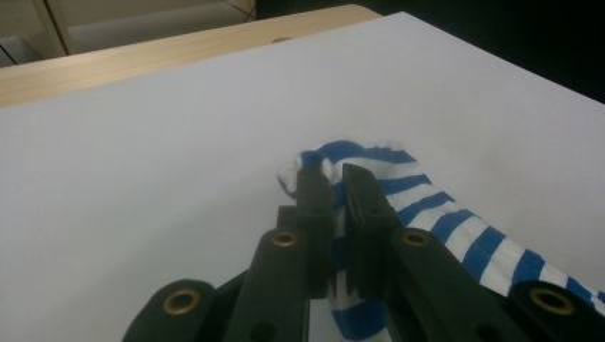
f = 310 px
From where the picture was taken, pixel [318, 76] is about 13.5 in away.
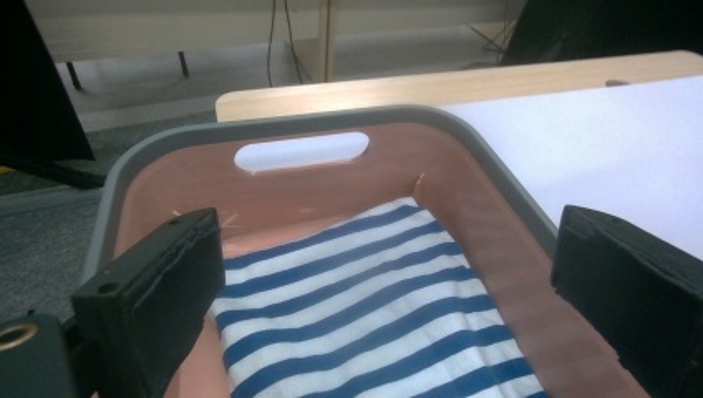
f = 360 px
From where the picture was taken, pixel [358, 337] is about 7.3 in away.
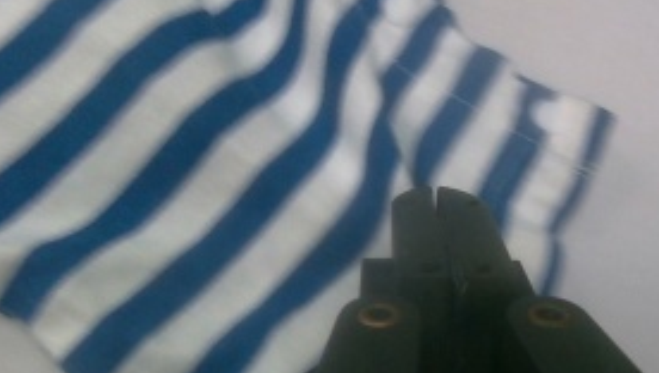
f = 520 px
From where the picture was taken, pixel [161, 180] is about 4.0 in away.
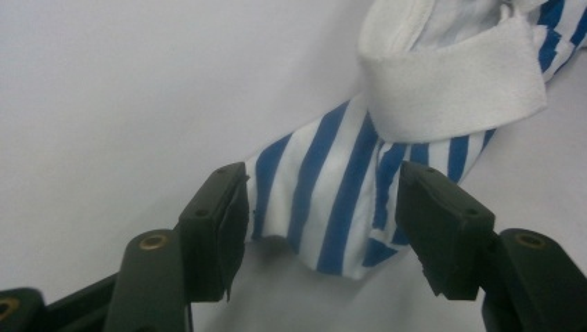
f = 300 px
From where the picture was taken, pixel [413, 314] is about 4.3 in away.
